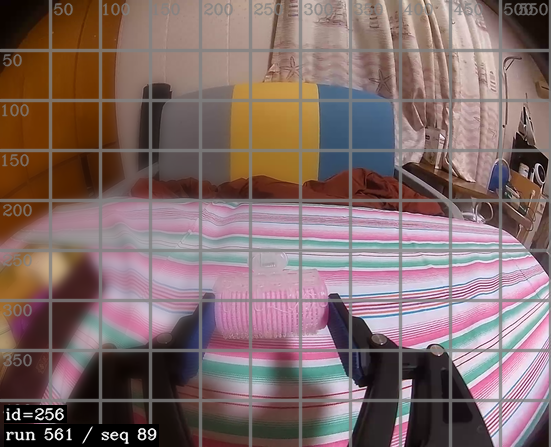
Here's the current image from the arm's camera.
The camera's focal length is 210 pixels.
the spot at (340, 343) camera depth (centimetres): 8.5
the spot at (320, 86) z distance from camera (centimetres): 75.1
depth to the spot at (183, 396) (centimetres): 11.3
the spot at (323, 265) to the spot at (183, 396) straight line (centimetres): 20.4
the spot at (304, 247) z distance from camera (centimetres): 27.8
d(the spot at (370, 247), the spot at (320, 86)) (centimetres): 85.4
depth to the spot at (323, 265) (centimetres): 24.9
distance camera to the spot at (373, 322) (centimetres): 17.4
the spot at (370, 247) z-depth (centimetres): 28.3
